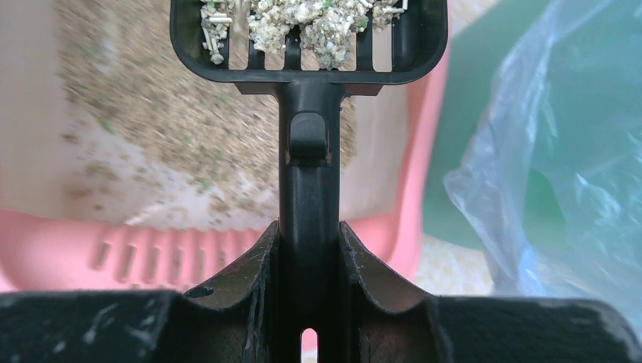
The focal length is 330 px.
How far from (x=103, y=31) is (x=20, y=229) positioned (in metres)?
0.176

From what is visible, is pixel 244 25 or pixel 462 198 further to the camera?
pixel 462 198

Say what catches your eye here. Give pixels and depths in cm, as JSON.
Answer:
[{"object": "black scoop", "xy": [309, 30], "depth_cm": 13.4}]

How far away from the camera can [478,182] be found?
171mm

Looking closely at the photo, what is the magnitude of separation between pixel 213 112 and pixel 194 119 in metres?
0.016

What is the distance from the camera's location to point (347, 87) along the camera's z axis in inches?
4.87

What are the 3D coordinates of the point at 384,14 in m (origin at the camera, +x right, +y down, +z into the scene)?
(0.026, -0.070, 0.134)

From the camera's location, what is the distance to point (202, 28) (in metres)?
0.131

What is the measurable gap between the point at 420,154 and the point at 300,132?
0.121 meters

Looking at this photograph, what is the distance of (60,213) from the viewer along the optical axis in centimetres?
22.6

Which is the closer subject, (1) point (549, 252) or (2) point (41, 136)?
(1) point (549, 252)

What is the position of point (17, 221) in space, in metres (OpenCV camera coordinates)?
(-0.139, 0.017, 0.147)

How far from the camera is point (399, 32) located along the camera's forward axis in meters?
0.137

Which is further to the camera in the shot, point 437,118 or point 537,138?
point 437,118

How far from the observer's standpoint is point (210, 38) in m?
0.132

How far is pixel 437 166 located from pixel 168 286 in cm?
18.8

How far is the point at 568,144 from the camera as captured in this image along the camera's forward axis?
14.0 cm

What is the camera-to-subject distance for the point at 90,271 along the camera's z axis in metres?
0.159
